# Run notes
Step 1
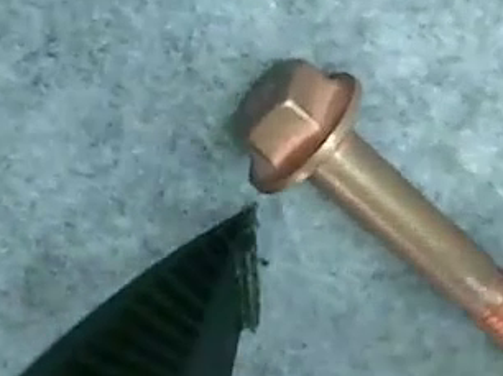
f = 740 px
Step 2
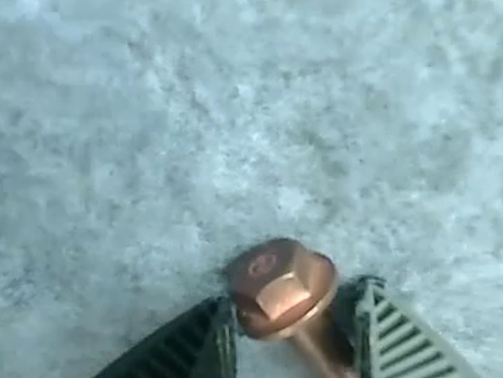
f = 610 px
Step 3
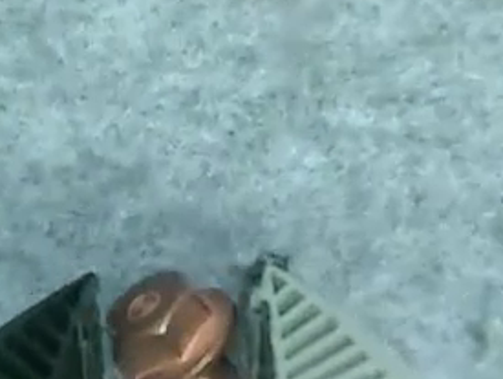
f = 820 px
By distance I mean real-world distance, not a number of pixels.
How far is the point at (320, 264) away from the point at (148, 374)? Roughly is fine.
That's roughly 0.03m.
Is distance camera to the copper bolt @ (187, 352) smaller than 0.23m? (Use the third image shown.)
Yes.
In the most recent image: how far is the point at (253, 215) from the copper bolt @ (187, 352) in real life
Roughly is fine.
That's roughly 0.02m.
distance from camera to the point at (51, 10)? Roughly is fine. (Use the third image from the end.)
Its depth is about 0.11m.
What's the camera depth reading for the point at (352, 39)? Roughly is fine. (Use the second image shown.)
The depth is 0.10m.
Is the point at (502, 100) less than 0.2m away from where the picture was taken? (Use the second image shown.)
Yes.
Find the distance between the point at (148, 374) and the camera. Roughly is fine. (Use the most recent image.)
The point at (148, 374) sits about 0.11m away.
